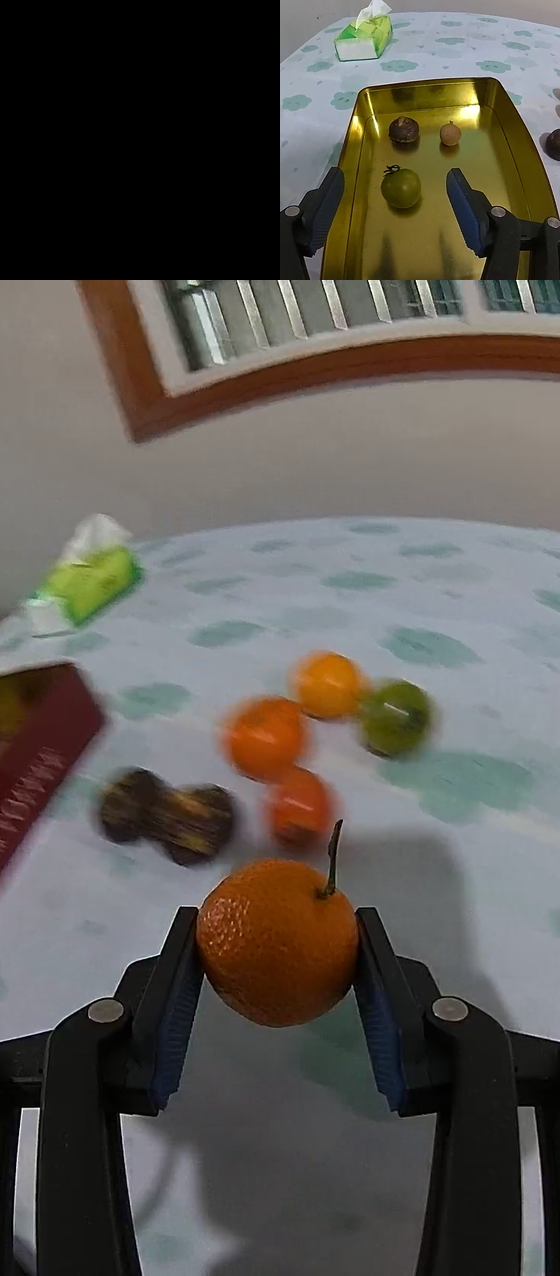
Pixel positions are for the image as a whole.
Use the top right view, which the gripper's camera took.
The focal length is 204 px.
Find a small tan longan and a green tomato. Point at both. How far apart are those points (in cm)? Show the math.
Small tan longan: pixel (449, 134), depth: about 21.5 cm
Green tomato: pixel (401, 187), depth: about 16.8 cm
Difference across the image: about 6.8 cm
Depth difference = 21.5 - 16.8 = 4.7 cm
Total distance = sqrt(difference across the image^2 + depth difference^2) = sqrt(6.8^2 + 4.7^2) = 8.3 cm
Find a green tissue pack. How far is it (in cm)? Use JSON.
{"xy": [365, 39], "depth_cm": 38.3}
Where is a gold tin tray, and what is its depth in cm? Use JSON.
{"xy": [509, 119], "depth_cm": 20.2}
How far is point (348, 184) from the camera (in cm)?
18.5
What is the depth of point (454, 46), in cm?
40.2
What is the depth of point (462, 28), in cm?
47.5
